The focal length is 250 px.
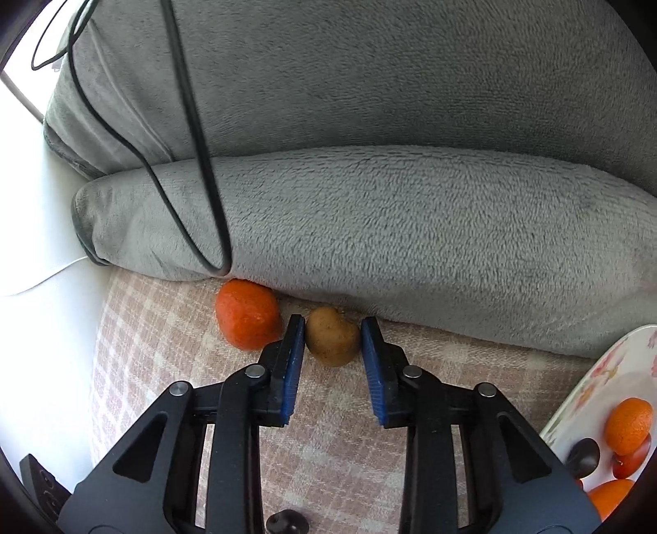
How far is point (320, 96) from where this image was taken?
0.076 m

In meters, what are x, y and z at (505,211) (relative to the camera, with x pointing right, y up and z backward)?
(0.054, 0.015, -0.063)

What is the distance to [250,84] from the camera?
76mm

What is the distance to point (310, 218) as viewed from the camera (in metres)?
0.089

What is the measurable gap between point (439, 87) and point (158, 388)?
0.257m

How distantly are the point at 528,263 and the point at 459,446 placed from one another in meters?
0.097

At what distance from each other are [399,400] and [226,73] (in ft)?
0.432

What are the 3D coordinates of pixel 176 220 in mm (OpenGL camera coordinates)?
(-77, 19, -110)

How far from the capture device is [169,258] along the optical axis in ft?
0.507

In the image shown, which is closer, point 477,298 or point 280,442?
point 477,298

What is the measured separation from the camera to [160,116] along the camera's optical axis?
10.0cm

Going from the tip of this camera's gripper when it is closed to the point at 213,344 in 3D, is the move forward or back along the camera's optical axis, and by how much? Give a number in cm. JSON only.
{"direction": "forward", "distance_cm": 2.4}

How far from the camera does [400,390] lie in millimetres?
75

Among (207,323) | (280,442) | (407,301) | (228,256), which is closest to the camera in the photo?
(228,256)

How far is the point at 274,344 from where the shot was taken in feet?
0.331

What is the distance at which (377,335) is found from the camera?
0.104m

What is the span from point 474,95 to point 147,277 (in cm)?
28.0

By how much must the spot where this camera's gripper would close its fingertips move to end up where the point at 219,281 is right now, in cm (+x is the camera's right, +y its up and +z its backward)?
(-8.2, 2.0, -4.3)

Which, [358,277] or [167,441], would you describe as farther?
[358,277]

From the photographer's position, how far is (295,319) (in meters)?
0.117

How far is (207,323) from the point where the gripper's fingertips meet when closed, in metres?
0.094

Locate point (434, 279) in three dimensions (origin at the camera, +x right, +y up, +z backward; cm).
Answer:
(3.4, -0.6, -7.7)

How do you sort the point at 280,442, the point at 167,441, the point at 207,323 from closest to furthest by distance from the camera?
1. the point at 167,441
2. the point at 280,442
3. the point at 207,323

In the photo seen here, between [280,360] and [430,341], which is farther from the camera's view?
[430,341]

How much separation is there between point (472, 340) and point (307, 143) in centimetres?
12.3

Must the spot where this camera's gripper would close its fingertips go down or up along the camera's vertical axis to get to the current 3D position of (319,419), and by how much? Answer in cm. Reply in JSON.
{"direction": "down", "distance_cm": 5.0}

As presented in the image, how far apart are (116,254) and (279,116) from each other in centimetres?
24.2
